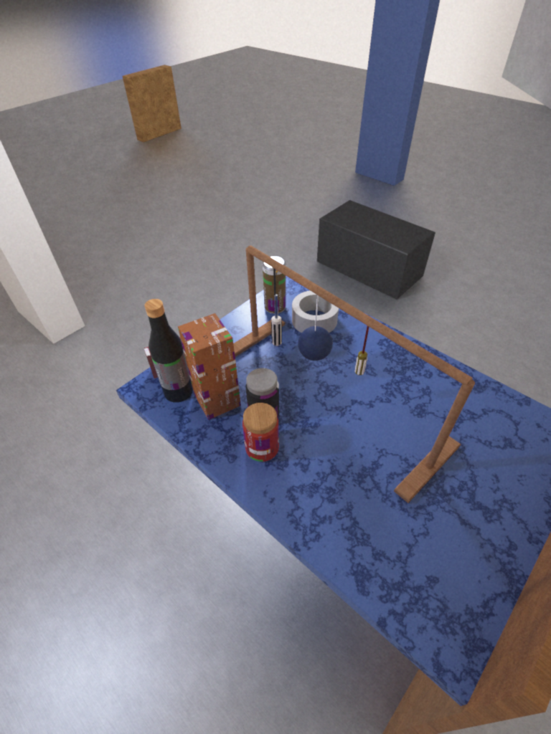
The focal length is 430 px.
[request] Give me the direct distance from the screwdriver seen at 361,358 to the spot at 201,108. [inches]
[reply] roughly 163.8 inches
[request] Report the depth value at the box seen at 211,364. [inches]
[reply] That's 29.5 inches.
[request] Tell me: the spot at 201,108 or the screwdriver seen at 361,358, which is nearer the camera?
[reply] The screwdriver seen at 361,358, I think.
